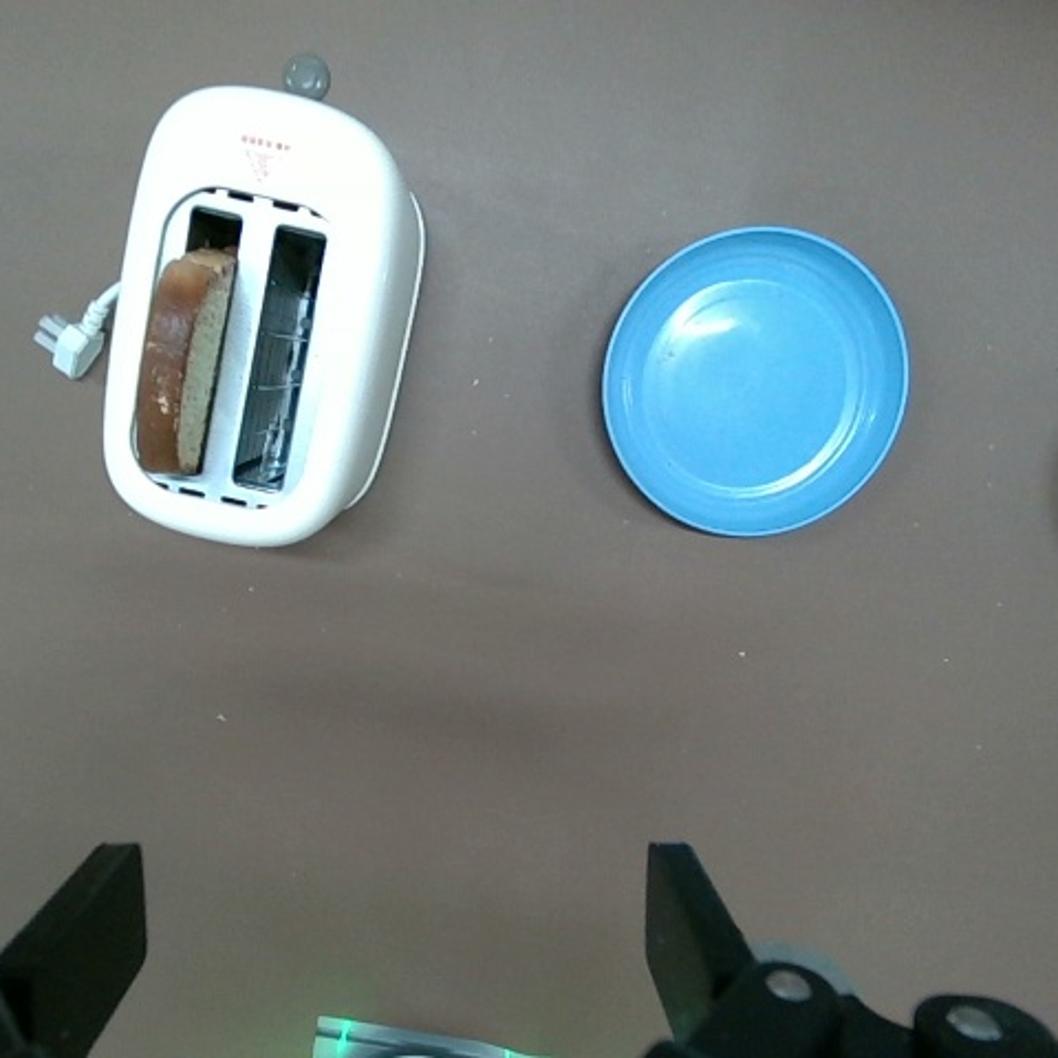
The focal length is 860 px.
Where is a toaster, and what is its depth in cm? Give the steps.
Location: (272, 177)
Edges: (226, 540), (301, 94)
Apparent size = sqrt((301 - 226)**2 + (540 - 94)**2) = 452 px
Physical size ~ 21.6 cm
Distance = focal length * physical size / apparent size = 860 * 21.6 / 452 = 41.1 cm
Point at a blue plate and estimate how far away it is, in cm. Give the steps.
Location: (757, 353)
Edges: (754, 230), (754, 534)
Apparent size = 534 - 230 = 304 px
Physical size ~ 19.5 cm
Distance = focal length * physical size / apparent size = 860 * 19.5 / 304 = 55.2 cm
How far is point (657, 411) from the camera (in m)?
0.57
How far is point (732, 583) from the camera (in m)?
0.60
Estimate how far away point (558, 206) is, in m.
0.55
